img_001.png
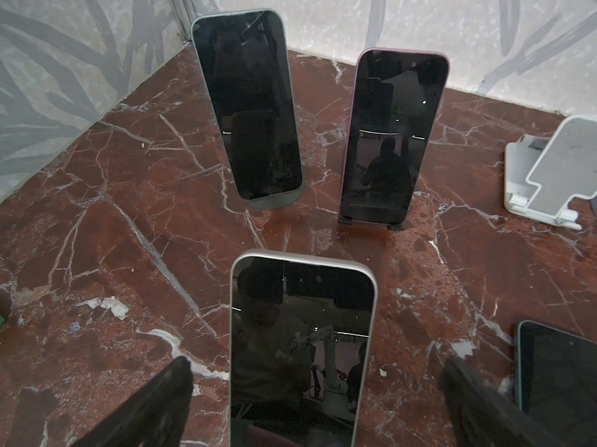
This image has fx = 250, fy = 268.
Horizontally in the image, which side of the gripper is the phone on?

Right

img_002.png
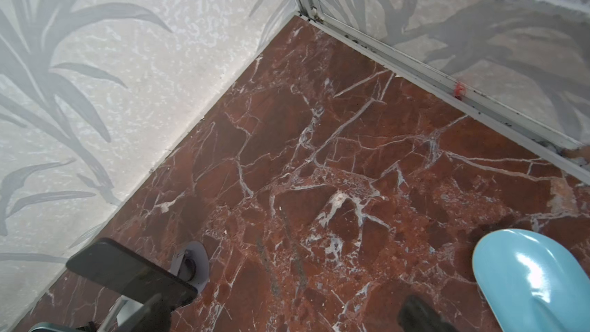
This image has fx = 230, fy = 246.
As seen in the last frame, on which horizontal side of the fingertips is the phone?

Left

